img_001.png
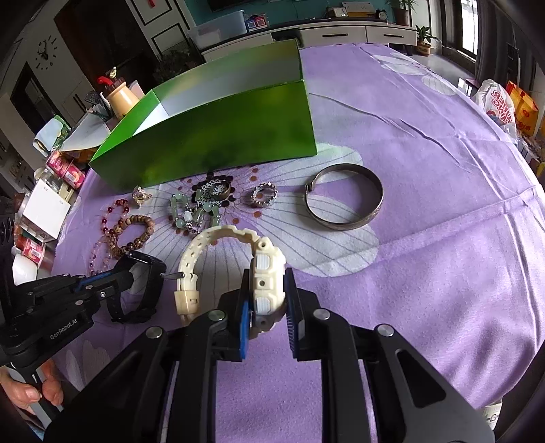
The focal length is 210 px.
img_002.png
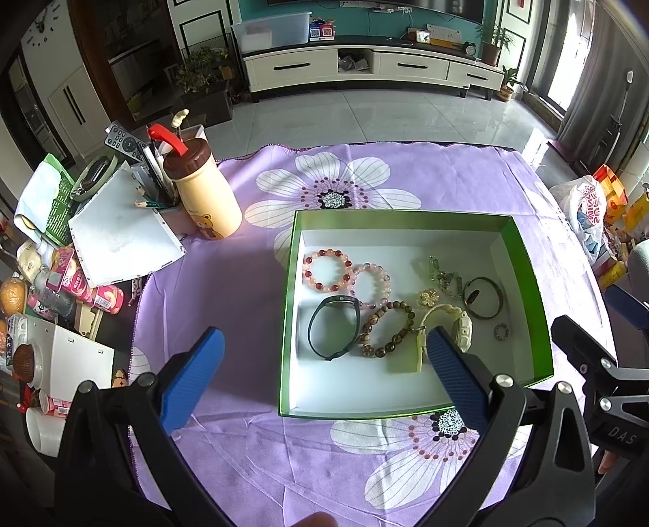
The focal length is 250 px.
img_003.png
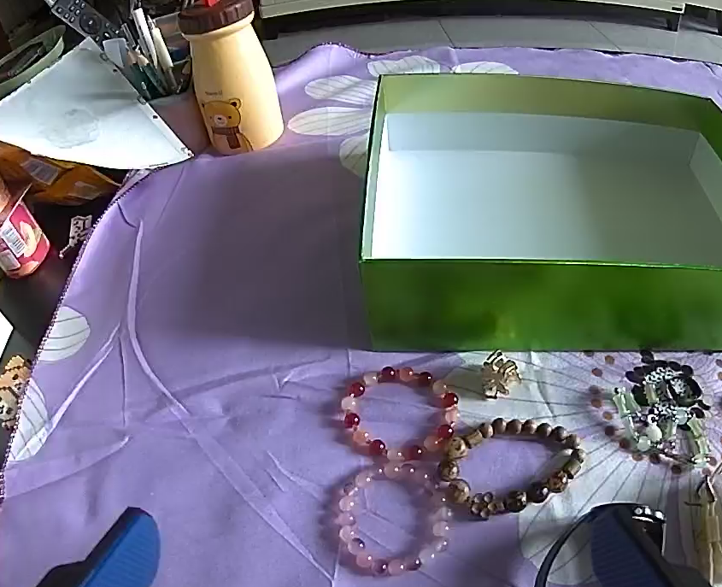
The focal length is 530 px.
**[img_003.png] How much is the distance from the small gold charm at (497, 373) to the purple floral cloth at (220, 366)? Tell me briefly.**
~0.160m

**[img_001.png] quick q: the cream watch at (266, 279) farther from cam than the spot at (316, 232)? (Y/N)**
N

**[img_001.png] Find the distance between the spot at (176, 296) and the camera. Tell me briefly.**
About 0.125m.

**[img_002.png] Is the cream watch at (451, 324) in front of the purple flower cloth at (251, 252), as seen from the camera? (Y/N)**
Y

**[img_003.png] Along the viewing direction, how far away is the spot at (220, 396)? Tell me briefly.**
Somewhere near 0.289m.

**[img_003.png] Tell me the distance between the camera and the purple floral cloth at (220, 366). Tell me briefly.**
About 0.303m from the camera.

